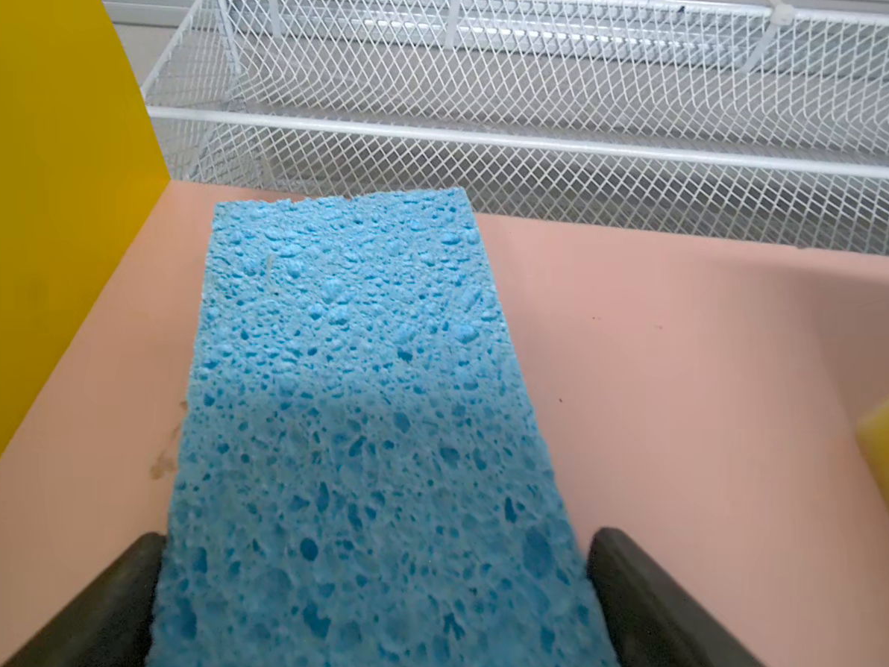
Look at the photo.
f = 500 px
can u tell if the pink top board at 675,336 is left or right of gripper right
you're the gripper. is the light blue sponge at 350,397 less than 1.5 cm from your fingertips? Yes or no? no
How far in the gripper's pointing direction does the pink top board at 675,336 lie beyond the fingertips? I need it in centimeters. 5.2 cm
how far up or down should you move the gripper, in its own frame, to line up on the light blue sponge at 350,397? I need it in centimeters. up 2.5 cm
